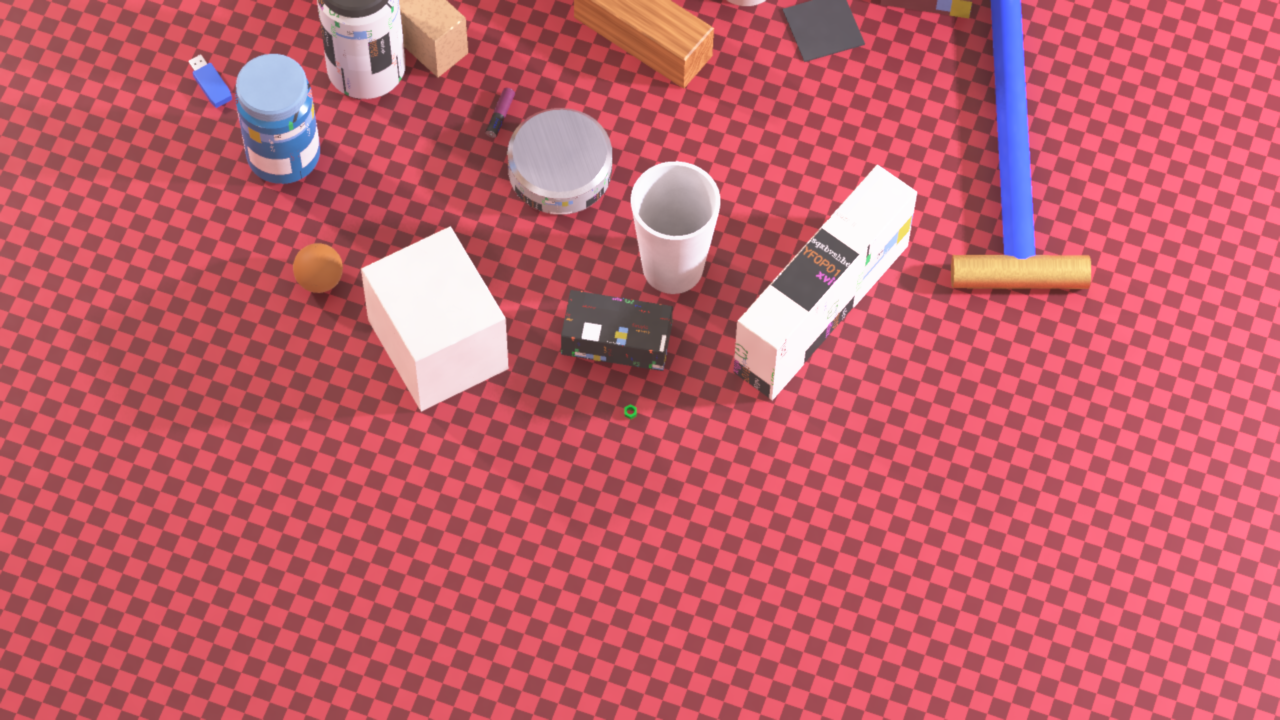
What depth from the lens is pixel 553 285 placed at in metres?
2.69

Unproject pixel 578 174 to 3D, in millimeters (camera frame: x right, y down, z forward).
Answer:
(-50, -150, 2700)

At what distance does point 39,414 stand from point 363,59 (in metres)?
0.39

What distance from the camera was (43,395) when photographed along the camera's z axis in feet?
8.69

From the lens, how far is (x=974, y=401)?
265.3 cm

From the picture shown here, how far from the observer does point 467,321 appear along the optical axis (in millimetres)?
2579

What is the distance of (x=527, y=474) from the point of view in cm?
262.1

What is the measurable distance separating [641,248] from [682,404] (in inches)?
5.04

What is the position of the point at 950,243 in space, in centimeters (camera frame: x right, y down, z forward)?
(25.3, -9.5, 271.5)

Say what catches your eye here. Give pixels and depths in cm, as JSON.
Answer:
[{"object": "box", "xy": [616, 330], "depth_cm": 263.9}, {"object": "cup", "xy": [674, 224], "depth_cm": 268.8}]

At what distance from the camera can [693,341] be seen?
105.27 inches

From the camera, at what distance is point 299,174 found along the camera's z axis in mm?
2722

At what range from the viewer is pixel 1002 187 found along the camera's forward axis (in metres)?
2.72

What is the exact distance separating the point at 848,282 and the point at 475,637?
405 millimetres

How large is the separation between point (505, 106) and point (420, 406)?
0.28 m

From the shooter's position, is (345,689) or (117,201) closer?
(345,689)

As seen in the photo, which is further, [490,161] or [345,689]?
[490,161]

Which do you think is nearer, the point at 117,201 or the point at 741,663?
the point at 741,663
